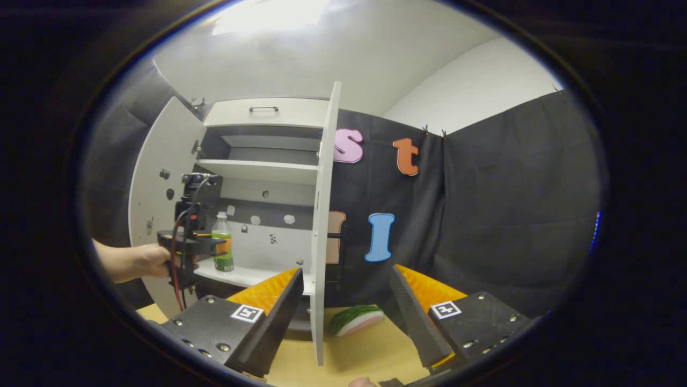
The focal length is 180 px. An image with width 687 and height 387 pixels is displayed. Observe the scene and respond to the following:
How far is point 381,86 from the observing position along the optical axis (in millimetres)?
2247

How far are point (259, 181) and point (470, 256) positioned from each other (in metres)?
1.238

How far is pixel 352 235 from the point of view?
90.6cm

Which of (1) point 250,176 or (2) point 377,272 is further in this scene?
(2) point 377,272

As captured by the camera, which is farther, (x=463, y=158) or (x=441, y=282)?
(x=463, y=158)

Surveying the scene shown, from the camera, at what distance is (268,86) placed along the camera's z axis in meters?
2.048

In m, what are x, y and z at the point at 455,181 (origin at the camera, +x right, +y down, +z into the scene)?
(0.763, -0.123, 1.008)

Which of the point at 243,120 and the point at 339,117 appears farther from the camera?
the point at 339,117

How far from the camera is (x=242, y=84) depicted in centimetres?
182.7

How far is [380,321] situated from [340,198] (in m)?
0.771

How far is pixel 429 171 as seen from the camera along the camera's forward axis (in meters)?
1.092

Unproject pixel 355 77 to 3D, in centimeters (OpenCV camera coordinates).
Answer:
(15.9, -209.9, 205.1)

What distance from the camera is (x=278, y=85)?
2075mm

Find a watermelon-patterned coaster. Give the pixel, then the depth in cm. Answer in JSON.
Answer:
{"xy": [357, 319], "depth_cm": 58.1}

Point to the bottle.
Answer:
(222,242)

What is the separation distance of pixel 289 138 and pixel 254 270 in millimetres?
690

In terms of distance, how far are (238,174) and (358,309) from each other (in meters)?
0.874

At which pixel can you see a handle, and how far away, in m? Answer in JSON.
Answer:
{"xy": [263, 108], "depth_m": 0.542}

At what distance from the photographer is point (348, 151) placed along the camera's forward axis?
3.201ft

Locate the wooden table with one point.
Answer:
(365, 349)

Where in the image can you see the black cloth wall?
[510, 214]

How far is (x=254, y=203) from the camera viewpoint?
29.49 inches
